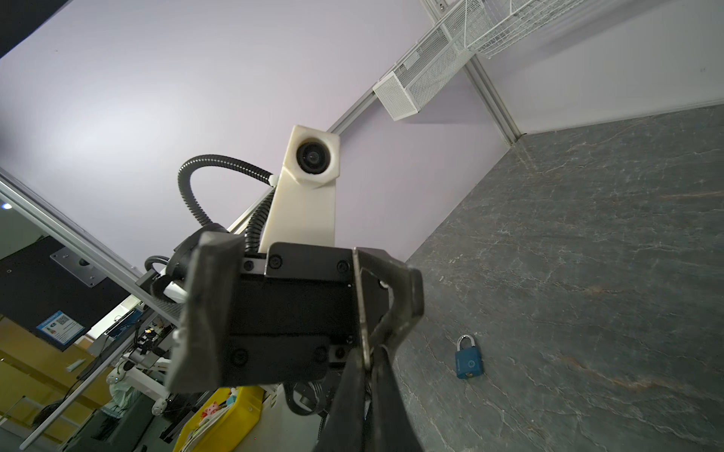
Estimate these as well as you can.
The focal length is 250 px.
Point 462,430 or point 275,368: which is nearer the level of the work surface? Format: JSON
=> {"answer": "point 462,430"}
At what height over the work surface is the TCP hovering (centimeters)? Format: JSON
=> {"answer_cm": 30.5}
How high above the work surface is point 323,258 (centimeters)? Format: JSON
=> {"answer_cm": 32.5}
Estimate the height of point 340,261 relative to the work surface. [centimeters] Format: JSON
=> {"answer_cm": 31.7}
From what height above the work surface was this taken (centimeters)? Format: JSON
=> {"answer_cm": 36.7}
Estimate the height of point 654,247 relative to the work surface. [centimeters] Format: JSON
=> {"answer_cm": 0.0}
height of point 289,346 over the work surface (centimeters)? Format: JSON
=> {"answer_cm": 31.2}
